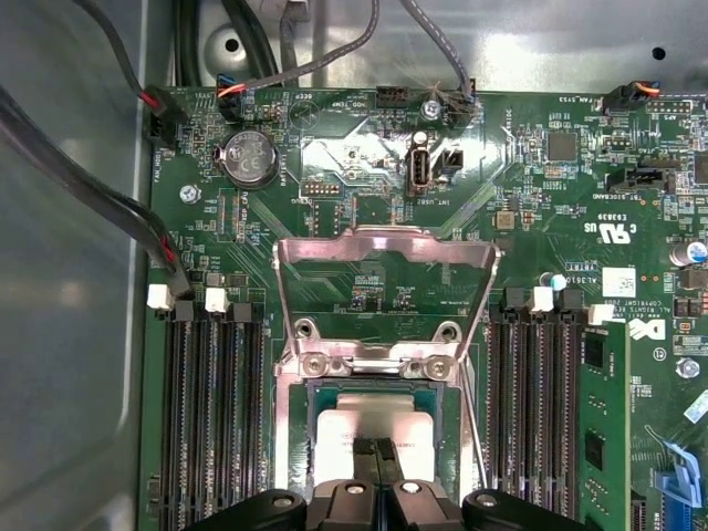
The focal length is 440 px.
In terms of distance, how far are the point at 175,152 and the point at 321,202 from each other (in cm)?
6.1

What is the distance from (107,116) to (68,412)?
9.6 cm

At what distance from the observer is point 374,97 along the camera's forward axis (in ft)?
0.565

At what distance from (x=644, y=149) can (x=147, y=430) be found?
221mm

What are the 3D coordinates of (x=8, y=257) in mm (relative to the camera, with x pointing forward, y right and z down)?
(107, -85, -3)

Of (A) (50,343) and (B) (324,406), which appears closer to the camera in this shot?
(A) (50,343)

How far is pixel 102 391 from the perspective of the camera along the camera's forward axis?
0.147 m

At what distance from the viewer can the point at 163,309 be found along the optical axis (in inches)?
6.11

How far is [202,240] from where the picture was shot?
0.559 feet

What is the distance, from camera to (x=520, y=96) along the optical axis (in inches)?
6.76

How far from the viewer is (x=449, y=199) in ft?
0.557

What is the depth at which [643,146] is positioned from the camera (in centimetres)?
17.0

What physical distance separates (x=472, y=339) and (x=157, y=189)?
13.5 cm

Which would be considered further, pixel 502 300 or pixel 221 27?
pixel 221 27

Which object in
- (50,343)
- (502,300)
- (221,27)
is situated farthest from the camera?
(221,27)

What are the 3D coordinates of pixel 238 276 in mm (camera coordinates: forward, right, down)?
(169, -45, 2)

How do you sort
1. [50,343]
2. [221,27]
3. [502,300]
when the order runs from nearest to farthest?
[50,343] → [502,300] → [221,27]

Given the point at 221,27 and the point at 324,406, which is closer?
the point at 324,406

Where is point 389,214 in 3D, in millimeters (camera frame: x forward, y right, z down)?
(170, 14, -22)

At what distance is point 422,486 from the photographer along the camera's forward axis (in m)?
0.110

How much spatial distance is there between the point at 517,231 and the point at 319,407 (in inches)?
3.97

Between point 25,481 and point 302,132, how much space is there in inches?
5.54

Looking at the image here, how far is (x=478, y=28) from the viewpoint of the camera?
18.7 centimetres
